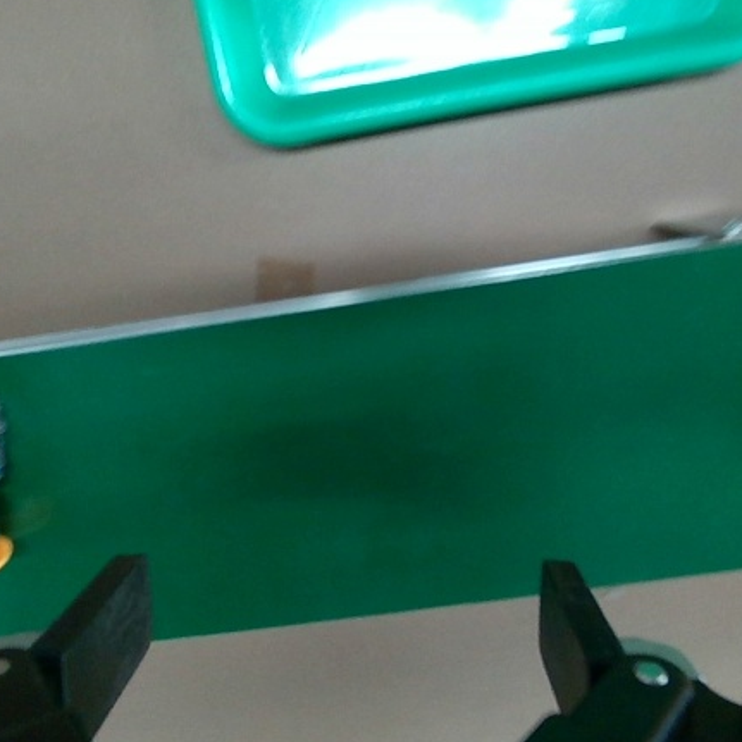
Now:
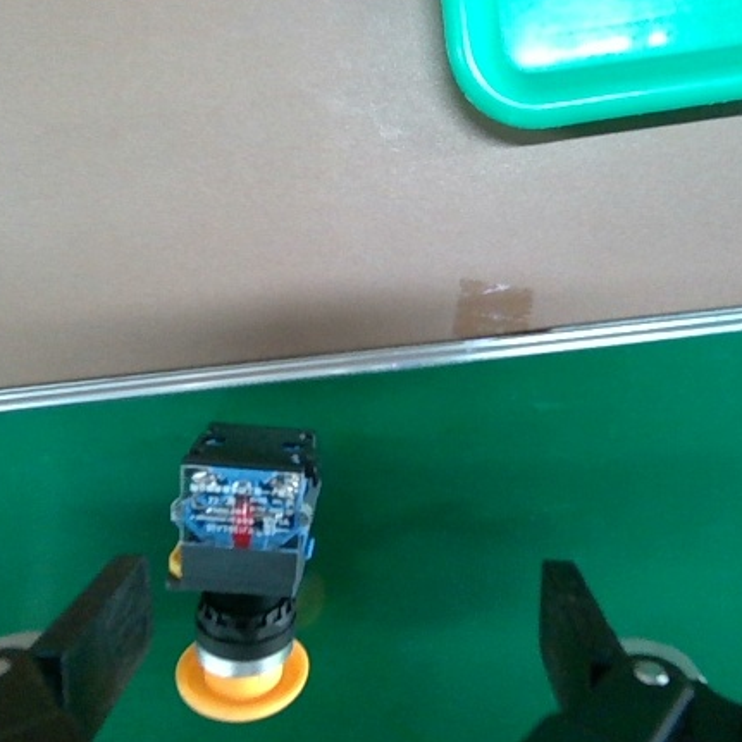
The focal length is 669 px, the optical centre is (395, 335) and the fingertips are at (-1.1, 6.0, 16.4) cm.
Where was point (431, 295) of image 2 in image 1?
[232, 272]
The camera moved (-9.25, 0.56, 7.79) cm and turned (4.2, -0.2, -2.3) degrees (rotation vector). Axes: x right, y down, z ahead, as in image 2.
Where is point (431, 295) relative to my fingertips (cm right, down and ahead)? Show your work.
In image 1: (232, 272)
Lens distortion: small
Corrected for the turn = (232, 272) rotated by (-4.2, 0.2, 2.3) degrees = (237, 315)
Disparity in x = 237 - 431 = -194 px
Pixels from centre = 237 - 395 = -158 px
Depth = (focal length * move right - pixels from centre * move ahead) / disparity = (669 * (-9.25) - (-158) * 7.79) / (-194) = (-6188.25 - (-1230.82)) / (-194) = -4957.43 / (-194) = 25.6 cm
Right of the camera = (x - centre x) * depth / focal length = (431 - 395) * 25.6 / 669 = 1.4 cm
Down from the camera = (y - centre y) * depth / focal length = (295 - 335) * 25.6 / 669 = -1.5 cm
Offset = (right, down, depth) - fingertips = (1.4, -1.5, 25.6) - (-1.1, 6.0, 16.4) = (2.5, -7.5, 9.2) cm
Would the fingertips close on that exact spot? no
